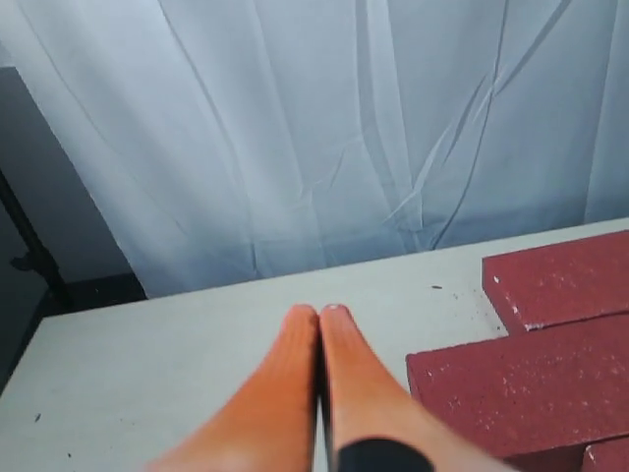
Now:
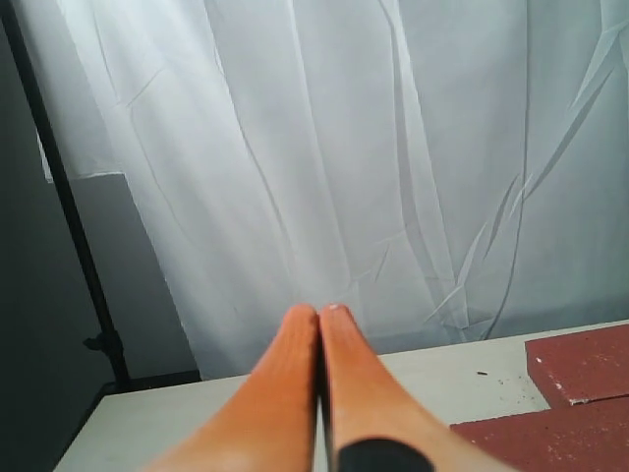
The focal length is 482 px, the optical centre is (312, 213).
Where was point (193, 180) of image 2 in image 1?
[107, 80]
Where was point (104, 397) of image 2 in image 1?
[43, 320]
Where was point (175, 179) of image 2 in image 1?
[84, 78]
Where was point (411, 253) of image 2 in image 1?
[368, 160]
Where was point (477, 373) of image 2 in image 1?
[431, 286]
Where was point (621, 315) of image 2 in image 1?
[575, 214]
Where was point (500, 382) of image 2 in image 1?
[455, 296]
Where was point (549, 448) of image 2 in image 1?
[504, 381]
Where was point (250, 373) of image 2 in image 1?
[198, 283]
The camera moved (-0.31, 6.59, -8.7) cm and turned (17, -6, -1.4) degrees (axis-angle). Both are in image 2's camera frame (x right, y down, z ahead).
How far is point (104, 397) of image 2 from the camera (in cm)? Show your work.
Same point in image 1: (43, 320)
Lens distortion: small
Corrected for the turn = (43, 320) rotated by (-17, 6, 1.4) degrees = (75, 468)
Parallax in y = 468 - 397 = 71 px
Pixels from centre = 468 - 213 = 255 px
Depth = (focal length · move down - pixels from centre · move ahead) / parallax = (482 · 6.59 - 255 · (-8.7)) / 71 = (3176.38 - (-2218.5)) / 71 = 5394.88 / 71 = 76.0 cm
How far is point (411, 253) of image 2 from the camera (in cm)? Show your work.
Same point in image 1: (368, 160)
Lens distortion: small
Corrected for the turn = (368, 160) rotated by (-17, 6, 1.4) degrees = (421, 307)
Parallax in y = 307 - 253 = 54 px
Pixels from centre = 307 - 213 = 94 px
Depth = (focal length · move down - pixels from centre · move ahead) / parallax = (482 · 6.59 - 94 · (-8.7)) / 54 = (3176.38 - (-817.8)) / 54 = 3994.18 / 54 = 74.0 cm
